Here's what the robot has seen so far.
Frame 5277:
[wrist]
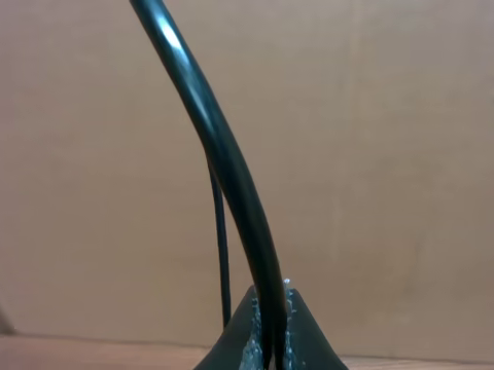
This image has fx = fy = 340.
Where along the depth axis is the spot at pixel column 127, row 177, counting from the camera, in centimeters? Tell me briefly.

53.7 centimetres from the camera.

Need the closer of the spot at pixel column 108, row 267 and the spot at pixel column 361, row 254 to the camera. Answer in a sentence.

The closer one is the spot at pixel column 361, row 254.

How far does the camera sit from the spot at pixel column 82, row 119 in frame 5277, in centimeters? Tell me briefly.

That's 50.2 centimetres.

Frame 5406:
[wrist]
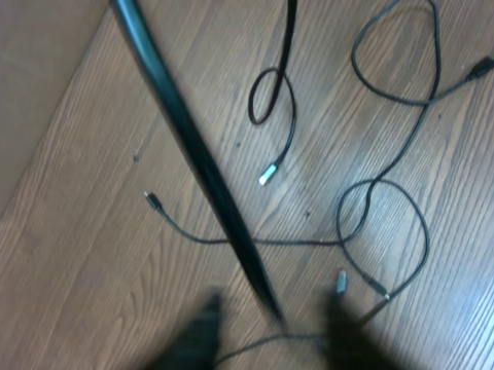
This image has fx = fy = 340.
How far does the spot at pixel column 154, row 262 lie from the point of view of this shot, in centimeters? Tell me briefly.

Maybe 48.9 centimetres.

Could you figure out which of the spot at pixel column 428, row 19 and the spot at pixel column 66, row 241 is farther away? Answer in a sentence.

The farther one is the spot at pixel column 66, row 241.

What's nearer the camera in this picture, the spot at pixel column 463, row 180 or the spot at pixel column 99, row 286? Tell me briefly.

I'd say the spot at pixel column 463, row 180.

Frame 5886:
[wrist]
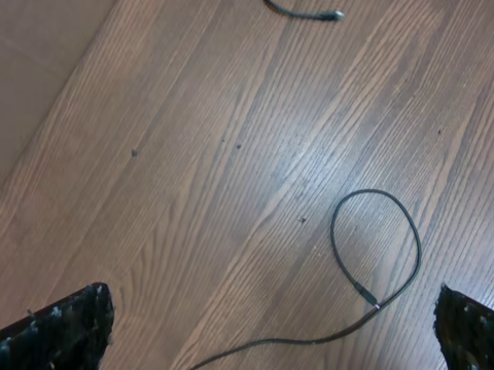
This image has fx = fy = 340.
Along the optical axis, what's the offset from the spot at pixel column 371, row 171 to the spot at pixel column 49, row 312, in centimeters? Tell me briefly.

-35.0 centimetres, approximately.

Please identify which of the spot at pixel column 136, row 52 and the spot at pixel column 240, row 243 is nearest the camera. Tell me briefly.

The spot at pixel column 240, row 243, I think.

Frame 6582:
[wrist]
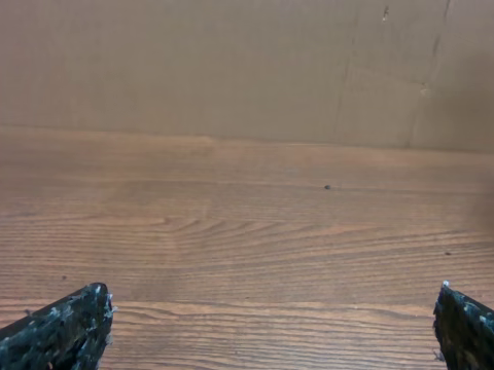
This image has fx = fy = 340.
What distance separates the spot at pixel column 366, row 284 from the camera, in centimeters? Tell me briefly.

The depth is 32.0 centimetres.

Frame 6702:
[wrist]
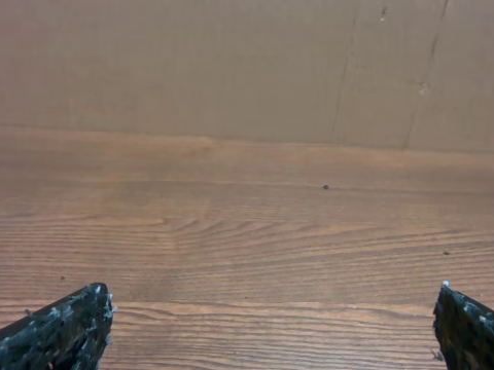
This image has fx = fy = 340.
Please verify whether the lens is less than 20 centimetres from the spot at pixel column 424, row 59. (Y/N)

N

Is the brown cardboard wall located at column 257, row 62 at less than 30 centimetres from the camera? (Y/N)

N

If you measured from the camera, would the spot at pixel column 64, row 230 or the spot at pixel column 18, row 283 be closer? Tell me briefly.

The spot at pixel column 18, row 283, it seems.

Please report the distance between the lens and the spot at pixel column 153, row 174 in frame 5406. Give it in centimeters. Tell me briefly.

50.1 centimetres from the camera.

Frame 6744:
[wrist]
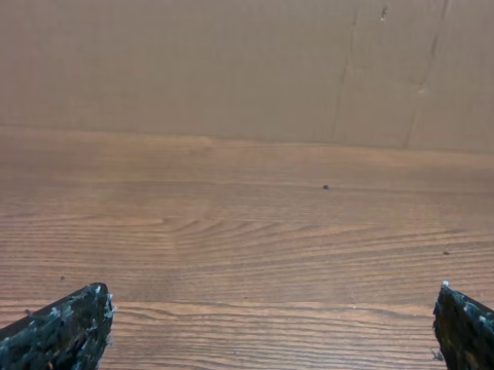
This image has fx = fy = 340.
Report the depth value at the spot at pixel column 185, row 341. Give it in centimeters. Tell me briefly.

Roughly 26.8 centimetres.

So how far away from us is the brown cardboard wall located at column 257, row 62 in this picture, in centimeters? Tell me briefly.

Estimated at 56.0 centimetres.

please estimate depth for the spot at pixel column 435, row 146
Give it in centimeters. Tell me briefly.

About 62.1 centimetres from the camera.

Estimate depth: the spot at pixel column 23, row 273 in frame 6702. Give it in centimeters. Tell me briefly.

32.8 centimetres.

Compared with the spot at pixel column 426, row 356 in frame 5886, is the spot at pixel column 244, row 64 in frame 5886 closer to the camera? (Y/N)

N

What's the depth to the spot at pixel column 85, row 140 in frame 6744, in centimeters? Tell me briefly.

Its depth is about 58.7 centimetres.

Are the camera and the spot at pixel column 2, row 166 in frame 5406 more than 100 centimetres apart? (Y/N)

N

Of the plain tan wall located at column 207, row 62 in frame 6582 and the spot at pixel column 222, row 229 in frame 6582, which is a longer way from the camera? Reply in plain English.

Looks like the plain tan wall located at column 207, row 62 in frame 6582.

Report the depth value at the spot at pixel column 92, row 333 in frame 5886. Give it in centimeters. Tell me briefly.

Estimated at 9.0 centimetres.

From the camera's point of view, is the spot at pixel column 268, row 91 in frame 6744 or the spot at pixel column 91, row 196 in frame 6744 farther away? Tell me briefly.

Probably the spot at pixel column 268, row 91 in frame 6744.

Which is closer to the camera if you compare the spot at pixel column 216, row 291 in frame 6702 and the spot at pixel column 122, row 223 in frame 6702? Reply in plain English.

Should be the spot at pixel column 216, row 291 in frame 6702.

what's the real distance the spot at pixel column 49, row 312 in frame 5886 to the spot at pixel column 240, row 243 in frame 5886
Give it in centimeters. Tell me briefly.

38.6 centimetres or so.

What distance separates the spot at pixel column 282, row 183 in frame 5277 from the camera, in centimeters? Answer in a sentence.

The spot at pixel column 282, row 183 in frame 5277 sits about 49.4 centimetres away.

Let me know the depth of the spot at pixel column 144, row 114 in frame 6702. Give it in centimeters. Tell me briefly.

61.2 centimetres from the camera.

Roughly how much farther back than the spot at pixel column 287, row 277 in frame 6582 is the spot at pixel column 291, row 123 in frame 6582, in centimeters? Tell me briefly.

It's 28.1 centimetres farther away.

